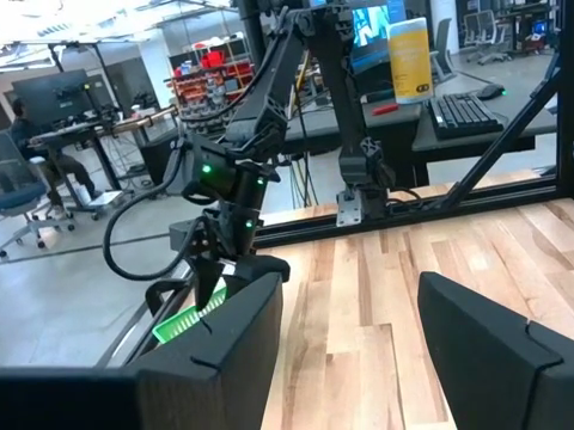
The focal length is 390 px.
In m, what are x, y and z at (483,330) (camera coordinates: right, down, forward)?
(0.037, 0.022, 0.070)

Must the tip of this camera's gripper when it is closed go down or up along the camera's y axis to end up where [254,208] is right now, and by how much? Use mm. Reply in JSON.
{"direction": "up", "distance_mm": 28}

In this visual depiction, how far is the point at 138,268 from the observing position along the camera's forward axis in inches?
121.61

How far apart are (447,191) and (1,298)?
361.5 centimetres

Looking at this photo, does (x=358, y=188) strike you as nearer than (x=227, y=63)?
Yes

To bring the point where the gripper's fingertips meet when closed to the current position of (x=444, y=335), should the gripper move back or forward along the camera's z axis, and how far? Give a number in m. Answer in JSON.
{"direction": "back", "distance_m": 0.022}

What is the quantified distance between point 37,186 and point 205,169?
415.8 centimetres

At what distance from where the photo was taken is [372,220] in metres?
0.767

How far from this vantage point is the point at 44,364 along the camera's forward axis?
2245 mm

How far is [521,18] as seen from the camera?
4171mm

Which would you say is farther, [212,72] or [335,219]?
[212,72]

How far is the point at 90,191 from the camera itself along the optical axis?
465.9 centimetres

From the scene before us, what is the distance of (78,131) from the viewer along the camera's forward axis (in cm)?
414.2

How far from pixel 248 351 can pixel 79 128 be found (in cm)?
465.9

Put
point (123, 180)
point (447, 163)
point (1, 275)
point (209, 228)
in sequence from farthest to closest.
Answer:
point (123, 180), point (1, 275), point (447, 163), point (209, 228)

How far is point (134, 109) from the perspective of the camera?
16.873 feet

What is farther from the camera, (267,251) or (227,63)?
(227,63)

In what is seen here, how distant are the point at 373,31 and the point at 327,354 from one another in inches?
38.64

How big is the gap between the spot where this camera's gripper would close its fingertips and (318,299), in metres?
0.513

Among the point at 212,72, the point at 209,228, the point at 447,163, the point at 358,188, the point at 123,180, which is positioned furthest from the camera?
the point at 212,72

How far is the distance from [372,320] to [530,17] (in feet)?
16.685

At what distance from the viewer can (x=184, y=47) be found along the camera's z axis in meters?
5.165

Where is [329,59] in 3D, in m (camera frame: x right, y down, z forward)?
(0.070, -0.254, 0.629)

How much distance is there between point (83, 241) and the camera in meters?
3.918

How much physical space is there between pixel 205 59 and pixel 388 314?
5.333 metres

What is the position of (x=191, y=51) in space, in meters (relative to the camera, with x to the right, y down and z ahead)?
(-1.233, -2.138, 5.185)

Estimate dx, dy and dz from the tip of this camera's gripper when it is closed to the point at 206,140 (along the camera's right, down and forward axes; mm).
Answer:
(-114, -109, 365)
